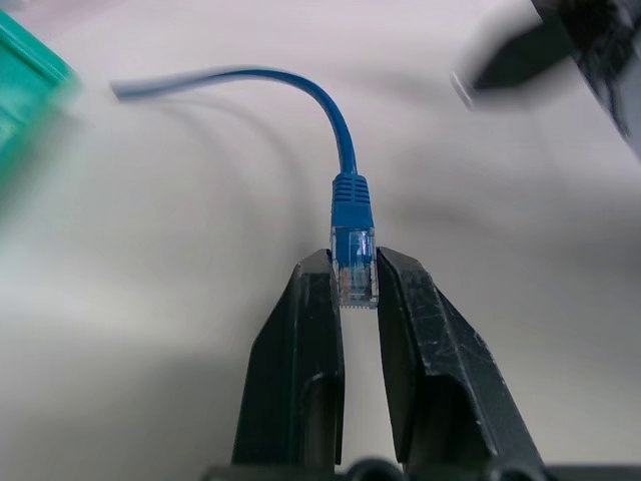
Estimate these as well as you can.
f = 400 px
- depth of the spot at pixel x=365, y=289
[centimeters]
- Close to 9.0 centimeters.
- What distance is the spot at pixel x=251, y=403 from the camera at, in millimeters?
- 60 millimeters or so.
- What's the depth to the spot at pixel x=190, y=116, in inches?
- Looks like 8.1 inches.
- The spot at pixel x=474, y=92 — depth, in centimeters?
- It's 15.1 centimeters away.
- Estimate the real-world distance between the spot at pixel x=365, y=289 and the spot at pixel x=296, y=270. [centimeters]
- Roughly 1.7 centimeters.
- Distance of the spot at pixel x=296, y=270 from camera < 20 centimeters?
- yep
